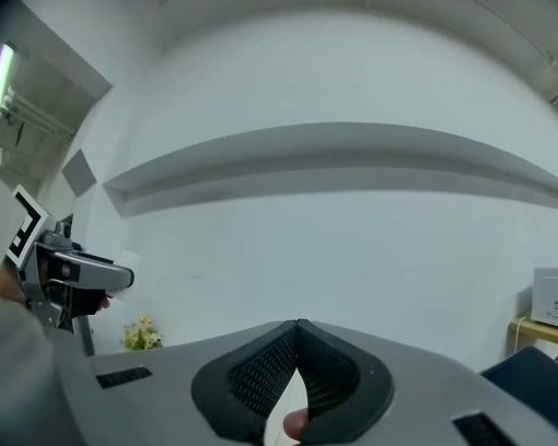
**Question:** The point at (396, 257) is how far from the camera? I need it in centimetres.
**Answer:** around 45.3 centimeters

**Question:** I need the actual distance from the point at (290, 223) to the point at (365, 207), not the on-screen one. I need it in centimetres.
**Answer:** around 26.1 centimeters

**Question:** The point at (290, 223) — depth? I need it in centimetres.
**Answer:** around 55.0 centimeters

**Question:** How much is the distance from the point at (259, 157) to the point at (408, 132)? I need it in centimetres.
**Answer:** around 51.9 centimeters

**Question:** Quick one: depth of the point at (275, 306)? I need it in centimetres.
**Answer:** around 50.1 centimeters

